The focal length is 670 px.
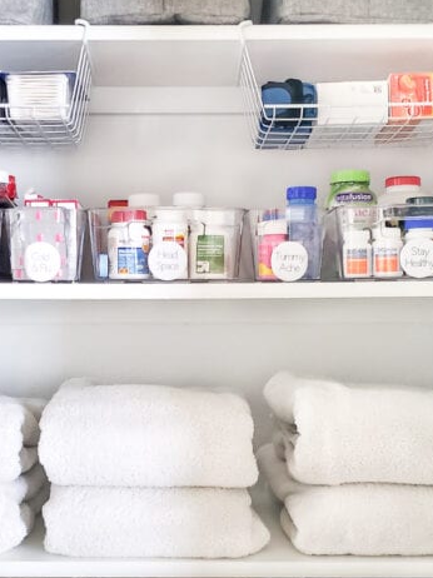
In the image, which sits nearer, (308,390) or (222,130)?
(308,390)

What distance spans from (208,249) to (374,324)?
447 millimetres

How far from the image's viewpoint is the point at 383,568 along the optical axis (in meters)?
0.98

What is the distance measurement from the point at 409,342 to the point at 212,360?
0.39m

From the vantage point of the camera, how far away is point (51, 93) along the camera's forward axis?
1045mm

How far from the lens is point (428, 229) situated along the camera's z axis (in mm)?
1056

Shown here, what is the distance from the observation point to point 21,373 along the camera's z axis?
4.26 feet

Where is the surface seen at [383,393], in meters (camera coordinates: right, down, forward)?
(0.26, 0.17, 1.08)

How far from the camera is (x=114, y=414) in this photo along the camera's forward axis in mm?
1003

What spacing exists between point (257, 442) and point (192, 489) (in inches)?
13.4

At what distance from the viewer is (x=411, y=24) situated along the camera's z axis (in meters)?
1.09

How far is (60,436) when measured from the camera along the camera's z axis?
38.4 inches

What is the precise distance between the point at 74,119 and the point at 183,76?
0.23m

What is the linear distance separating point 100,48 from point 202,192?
35cm

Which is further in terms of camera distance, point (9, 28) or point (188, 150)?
point (188, 150)

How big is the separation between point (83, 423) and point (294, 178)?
644 mm

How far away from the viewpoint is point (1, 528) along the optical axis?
3.14ft

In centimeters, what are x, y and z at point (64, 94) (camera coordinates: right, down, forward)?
(-24, -30, 104)

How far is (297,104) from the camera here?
1058 mm

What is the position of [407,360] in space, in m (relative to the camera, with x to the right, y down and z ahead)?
(0.37, 0.14, 1.34)

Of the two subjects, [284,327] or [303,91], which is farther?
[284,327]
